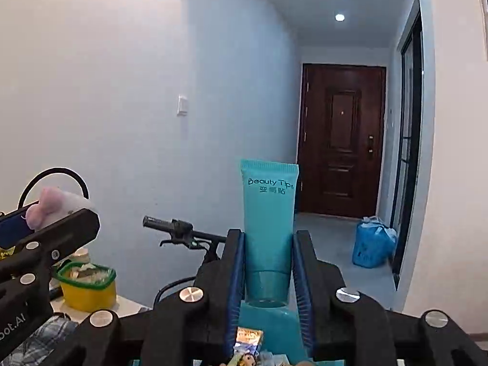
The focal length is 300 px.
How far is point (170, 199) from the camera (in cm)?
142.4
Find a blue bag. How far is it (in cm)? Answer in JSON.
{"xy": [376, 241], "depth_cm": 249.0}
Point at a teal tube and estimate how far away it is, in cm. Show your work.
Pixel: (269, 182)
Edges: (244, 232), (291, 236)
Size in the image = sqrt((291 - 244)^2 + (236 - 232)^2) = 47 px
True size: about 1.9 cm
Distance = focal length * true size / size in the image = 300 * 1.9 / 47 = 12.1 cm
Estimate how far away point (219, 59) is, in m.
1.767
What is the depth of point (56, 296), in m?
0.547
